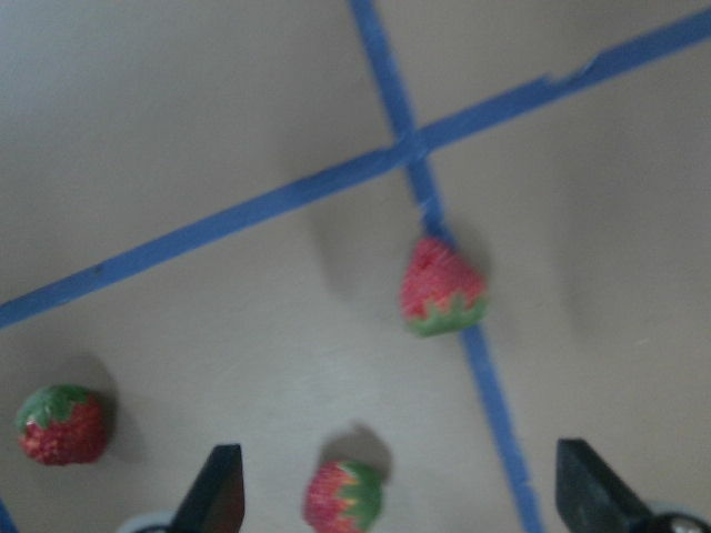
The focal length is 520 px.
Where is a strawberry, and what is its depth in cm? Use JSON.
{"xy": [60, 419], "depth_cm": 21.1}
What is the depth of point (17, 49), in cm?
20.4
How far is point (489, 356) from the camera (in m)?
0.209
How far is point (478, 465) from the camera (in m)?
0.217
